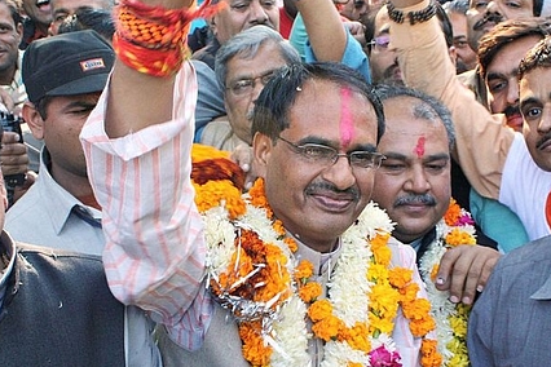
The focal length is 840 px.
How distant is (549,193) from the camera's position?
10.9 feet

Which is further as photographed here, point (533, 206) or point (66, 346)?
point (533, 206)

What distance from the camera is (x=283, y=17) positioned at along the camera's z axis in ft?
18.9

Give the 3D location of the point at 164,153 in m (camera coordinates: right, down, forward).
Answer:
(-0.24, -0.07, 1.84)

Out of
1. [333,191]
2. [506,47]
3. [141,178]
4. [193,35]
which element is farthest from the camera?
[193,35]

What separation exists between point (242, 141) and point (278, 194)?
1178mm

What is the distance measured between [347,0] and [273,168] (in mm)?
3441

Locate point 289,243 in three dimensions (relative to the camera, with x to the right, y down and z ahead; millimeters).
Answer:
(42, 188, 2650)

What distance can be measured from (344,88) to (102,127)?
1050mm

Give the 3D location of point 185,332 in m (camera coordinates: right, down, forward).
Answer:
(-0.24, 0.40, 2.27)

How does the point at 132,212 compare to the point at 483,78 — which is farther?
the point at 483,78

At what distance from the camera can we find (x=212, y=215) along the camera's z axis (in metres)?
2.58

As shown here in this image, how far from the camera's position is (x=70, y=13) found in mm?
5000

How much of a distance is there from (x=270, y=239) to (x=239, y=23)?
2.36m

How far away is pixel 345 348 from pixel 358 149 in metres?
0.61

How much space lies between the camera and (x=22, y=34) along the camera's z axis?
623 cm

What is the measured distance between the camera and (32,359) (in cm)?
195

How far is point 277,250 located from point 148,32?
1015 mm

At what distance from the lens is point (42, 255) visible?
2.16 m

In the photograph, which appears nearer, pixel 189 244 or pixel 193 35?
pixel 189 244

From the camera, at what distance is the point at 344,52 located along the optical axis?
403 cm

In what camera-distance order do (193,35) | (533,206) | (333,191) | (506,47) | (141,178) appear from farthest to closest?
(193,35), (506,47), (533,206), (333,191), (141,178)

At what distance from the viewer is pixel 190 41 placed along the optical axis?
5.64 m
